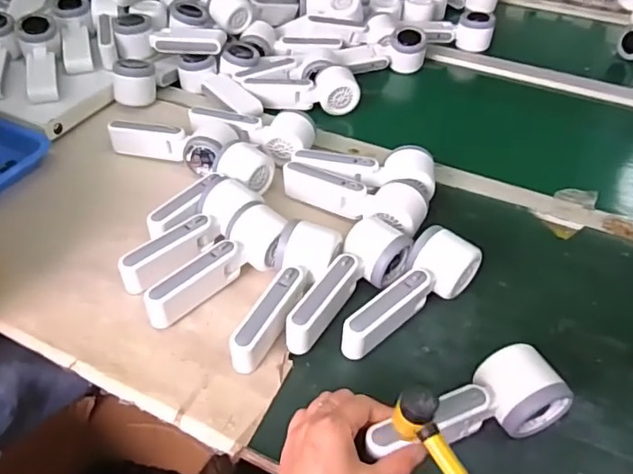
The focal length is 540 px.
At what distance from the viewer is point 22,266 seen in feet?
2.221

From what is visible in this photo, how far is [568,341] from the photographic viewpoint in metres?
0.534

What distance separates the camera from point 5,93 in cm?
70.5

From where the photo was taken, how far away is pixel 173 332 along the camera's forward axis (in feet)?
1.644

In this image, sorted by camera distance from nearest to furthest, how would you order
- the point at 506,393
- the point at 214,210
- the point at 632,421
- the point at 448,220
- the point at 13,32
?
the point at 506,393
the point at 632,421
the point at 214,210
the point at 448,220
the point at 13,32

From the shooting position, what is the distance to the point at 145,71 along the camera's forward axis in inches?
29.94

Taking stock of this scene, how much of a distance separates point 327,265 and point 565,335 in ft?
0.776

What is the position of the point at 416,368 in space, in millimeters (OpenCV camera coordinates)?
(89, 118, 495)

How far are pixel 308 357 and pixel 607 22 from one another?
1.132 m

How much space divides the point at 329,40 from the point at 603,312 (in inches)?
22.91

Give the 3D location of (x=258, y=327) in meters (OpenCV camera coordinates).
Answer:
(-0.051, 0.079, 0.469)

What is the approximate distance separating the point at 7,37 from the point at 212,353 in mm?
606

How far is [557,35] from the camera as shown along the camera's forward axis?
4.217 ft

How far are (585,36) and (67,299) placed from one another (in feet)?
4.058

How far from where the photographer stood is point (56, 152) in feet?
2.315

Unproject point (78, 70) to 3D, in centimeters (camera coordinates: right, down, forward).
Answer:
(-35.2, -24.7, 78.0)

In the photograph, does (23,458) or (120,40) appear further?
(120,40)

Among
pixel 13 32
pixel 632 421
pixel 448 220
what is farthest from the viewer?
pixel 13 32

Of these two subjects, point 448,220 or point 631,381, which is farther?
point 448,220

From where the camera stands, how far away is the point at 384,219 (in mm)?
583

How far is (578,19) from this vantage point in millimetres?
1254

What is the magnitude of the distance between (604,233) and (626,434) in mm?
247

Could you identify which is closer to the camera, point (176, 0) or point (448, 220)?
point (448, 220)
